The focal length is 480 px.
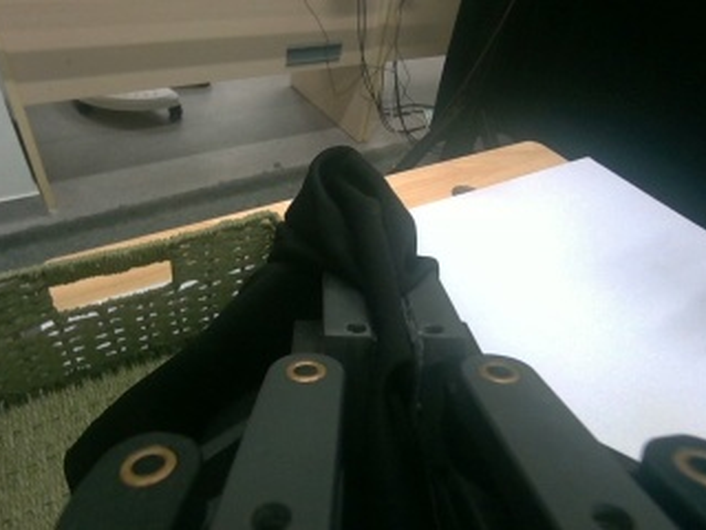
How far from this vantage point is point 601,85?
1.439m

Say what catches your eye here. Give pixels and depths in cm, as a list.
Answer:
- cloth (354, 235): 10.6 cm

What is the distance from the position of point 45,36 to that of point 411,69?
1247mm

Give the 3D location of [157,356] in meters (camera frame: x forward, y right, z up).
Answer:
(0.396, -0.164, -0.077)

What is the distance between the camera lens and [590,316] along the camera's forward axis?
0.521 meters

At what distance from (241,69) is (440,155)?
2.606 feet

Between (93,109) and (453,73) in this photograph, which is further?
(93,109)

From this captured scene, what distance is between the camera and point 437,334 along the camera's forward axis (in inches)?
3.34

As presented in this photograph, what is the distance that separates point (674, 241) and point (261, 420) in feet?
2.426

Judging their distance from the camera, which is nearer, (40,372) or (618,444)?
(40,372)

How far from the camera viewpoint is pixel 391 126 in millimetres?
2040

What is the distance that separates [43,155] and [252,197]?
766 mm

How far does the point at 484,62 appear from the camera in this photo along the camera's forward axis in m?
1.550

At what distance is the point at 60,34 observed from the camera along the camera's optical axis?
118.8 cm

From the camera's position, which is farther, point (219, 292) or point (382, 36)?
point (382, 36)

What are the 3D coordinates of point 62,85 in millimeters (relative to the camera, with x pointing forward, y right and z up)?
(1266, -790, 489)

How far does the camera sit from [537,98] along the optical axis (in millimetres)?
1654

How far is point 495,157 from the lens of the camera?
0.790 m
